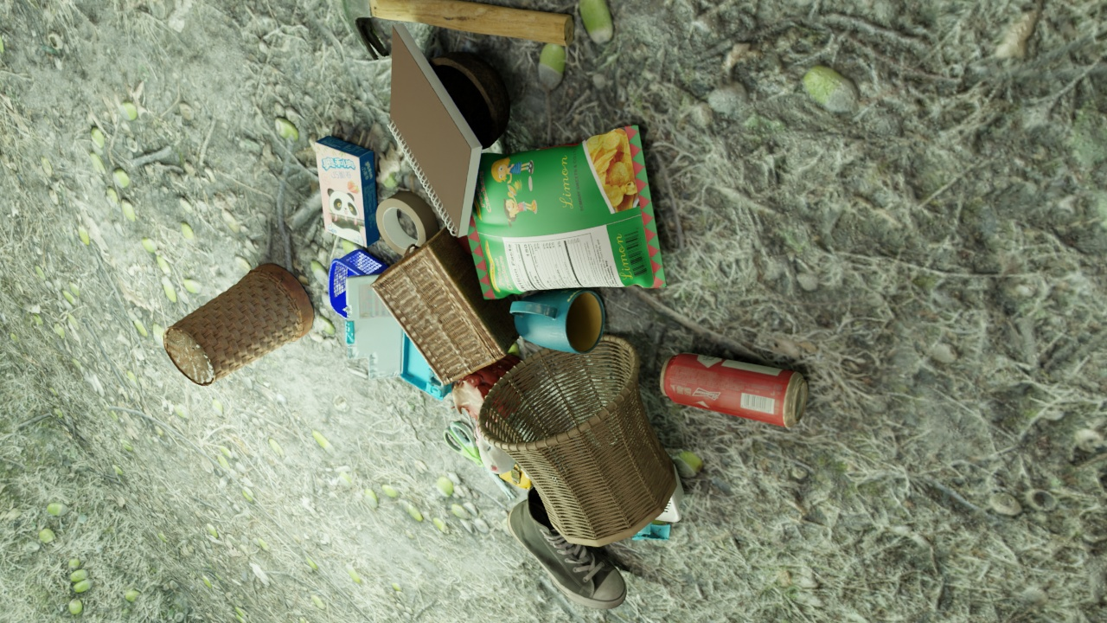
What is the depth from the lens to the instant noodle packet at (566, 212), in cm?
97.2
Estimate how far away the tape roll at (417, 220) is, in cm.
116.8
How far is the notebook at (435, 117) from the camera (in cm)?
98.0
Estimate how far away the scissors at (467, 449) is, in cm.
138.6
